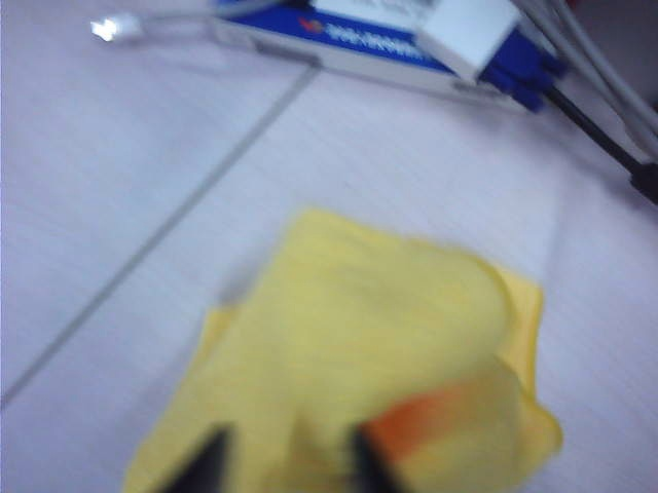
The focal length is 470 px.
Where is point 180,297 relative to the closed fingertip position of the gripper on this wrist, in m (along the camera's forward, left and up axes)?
(0.154, 0.073, 0.009)

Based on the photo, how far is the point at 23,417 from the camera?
0.233 meters

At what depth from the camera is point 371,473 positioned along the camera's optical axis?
0.081 meters

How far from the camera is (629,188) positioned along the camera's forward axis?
0.273m

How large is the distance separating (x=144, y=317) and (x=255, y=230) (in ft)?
0.242

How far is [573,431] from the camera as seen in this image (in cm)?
24.2

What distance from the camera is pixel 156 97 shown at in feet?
0.896

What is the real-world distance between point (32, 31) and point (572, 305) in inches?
13.79

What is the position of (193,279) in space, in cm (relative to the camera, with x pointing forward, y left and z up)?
(25.1, 7.6, -1.9)

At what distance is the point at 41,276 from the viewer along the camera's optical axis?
0.249 meters

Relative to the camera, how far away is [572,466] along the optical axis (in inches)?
9.37

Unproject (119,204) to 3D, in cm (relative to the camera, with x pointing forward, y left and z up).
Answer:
(25.9, 11.9, 2.2)

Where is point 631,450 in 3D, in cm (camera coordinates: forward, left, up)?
(24.1, -15.3, -10.6)

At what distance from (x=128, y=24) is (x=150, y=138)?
0.065 m

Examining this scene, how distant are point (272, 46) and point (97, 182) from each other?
0.126 meters

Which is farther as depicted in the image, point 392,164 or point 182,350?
point 392,164

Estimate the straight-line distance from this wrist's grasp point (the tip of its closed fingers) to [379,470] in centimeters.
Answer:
2.2

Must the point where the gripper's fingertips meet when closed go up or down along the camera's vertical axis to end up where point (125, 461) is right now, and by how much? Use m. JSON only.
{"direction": "down", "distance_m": 0.069}

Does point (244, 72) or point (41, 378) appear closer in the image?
point (41, 378)

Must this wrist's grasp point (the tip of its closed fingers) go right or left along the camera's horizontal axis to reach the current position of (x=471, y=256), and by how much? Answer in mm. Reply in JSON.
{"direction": "right", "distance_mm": 85}

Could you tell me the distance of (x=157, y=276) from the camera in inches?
9.89

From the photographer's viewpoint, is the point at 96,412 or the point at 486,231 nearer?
the point at 96,412

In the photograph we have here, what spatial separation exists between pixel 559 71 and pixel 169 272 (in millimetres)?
235

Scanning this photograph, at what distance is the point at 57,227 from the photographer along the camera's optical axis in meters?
0.255
